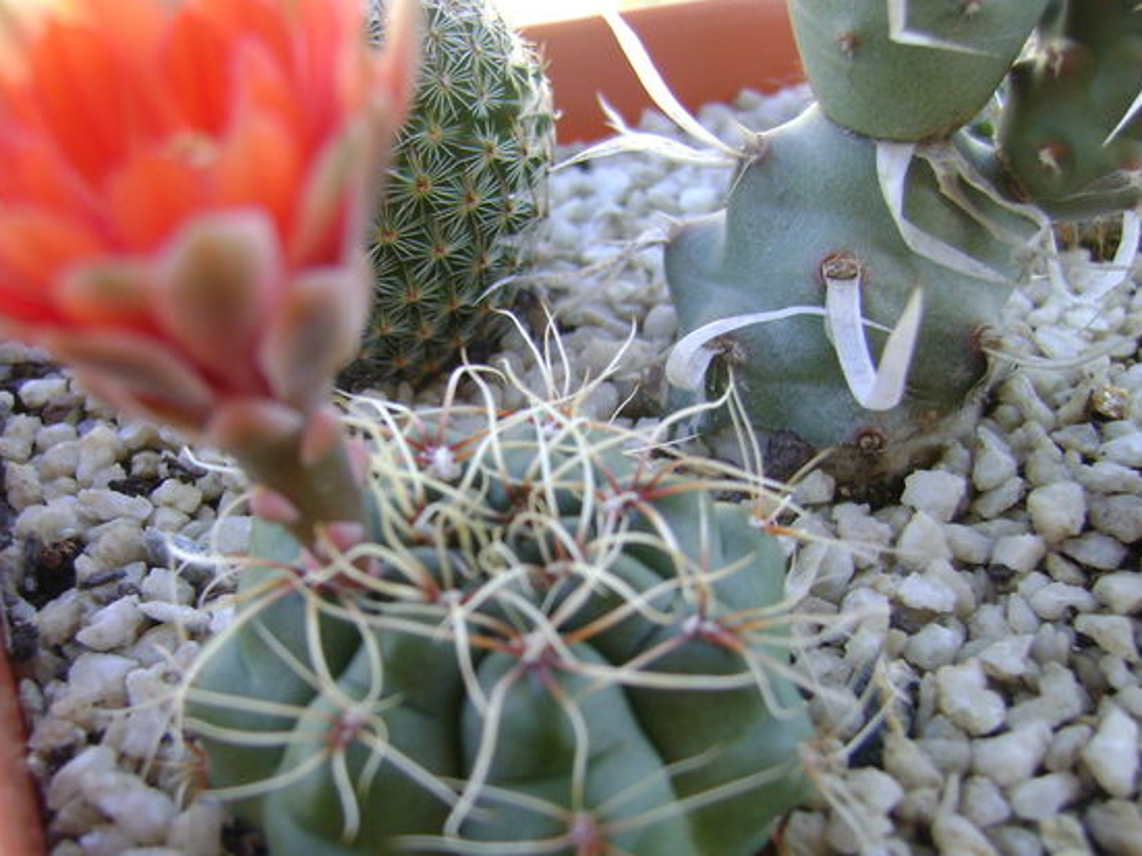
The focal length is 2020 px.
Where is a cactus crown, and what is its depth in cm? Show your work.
Location: (515, 687)
Opposite edges: (216, 786), (788, 600)
Size in the image = √((788 - 216)² + (786 - 600)²) = 601 px
Actual size ≈ 5.3 cm
Depth = focal length × actual size / size in the image = 2020 × 5.3 / 601 = 17.8 cm
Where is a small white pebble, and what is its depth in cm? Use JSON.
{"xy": [1114, 753], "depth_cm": 20.1}
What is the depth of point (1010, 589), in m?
0.23
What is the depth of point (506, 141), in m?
0.26
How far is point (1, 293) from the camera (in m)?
0.15
